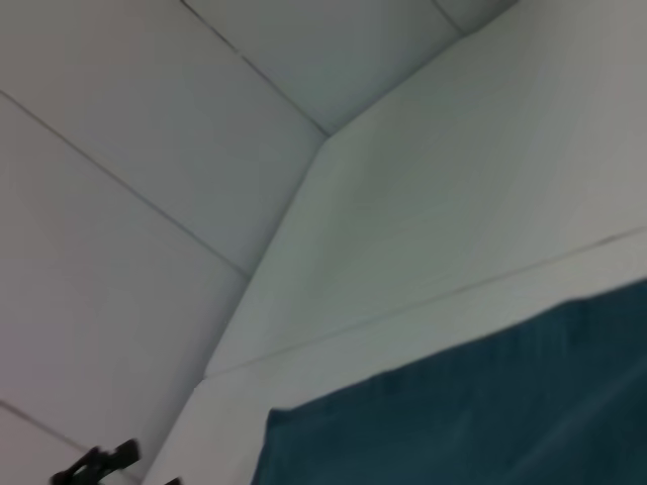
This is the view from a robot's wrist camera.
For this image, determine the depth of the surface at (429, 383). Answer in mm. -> 499 millimetres.
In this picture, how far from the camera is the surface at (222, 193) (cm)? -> 112.9 centimetres.
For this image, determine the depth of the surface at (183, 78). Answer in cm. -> 112.9 centimetres.
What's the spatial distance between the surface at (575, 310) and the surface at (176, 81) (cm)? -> 89.6 centimetres.
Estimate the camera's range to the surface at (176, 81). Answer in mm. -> 1119 millimetres.
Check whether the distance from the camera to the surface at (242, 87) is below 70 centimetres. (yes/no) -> No.
